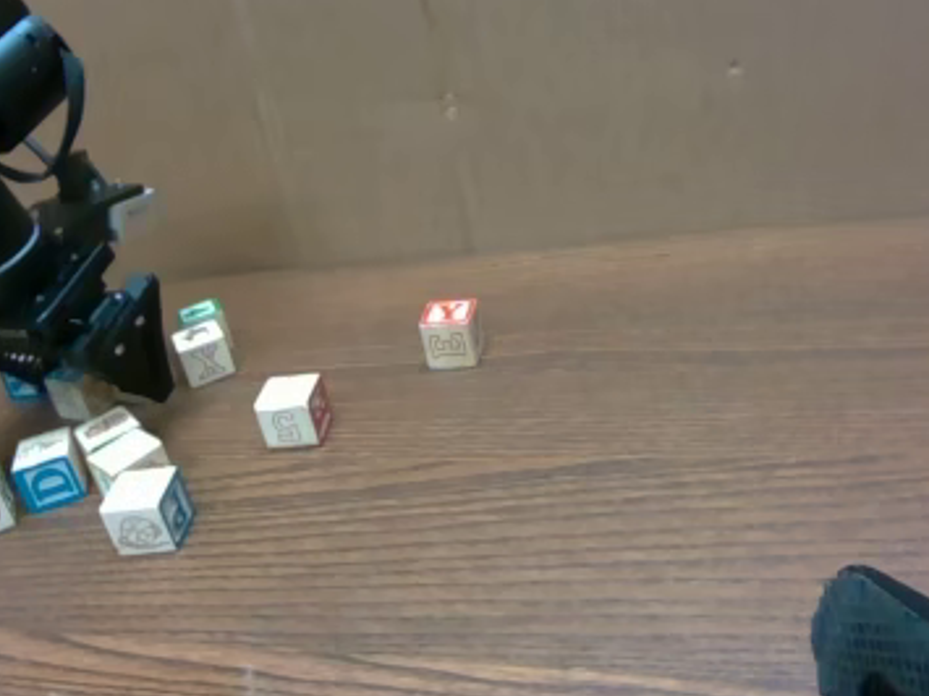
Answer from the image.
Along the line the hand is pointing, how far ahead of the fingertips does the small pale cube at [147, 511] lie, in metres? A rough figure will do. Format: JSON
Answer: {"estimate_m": 0.24}
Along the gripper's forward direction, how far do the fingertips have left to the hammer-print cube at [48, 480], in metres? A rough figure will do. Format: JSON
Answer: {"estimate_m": 0.30}
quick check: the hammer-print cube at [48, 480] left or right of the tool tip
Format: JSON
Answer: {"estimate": "left"}
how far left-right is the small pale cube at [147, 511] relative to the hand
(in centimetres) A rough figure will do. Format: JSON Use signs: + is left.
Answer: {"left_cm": 12}
